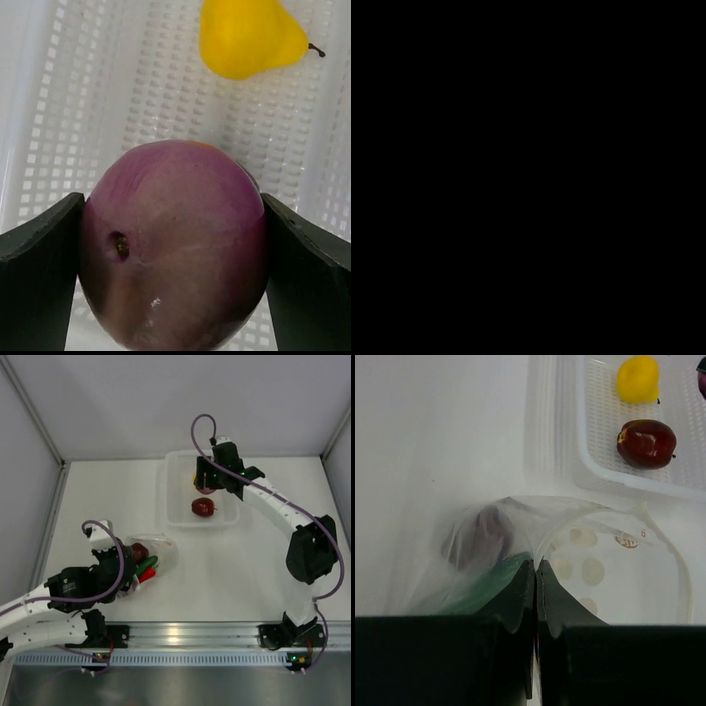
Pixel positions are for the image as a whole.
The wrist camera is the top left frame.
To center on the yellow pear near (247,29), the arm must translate right.
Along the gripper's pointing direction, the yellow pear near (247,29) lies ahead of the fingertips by 14 cm.
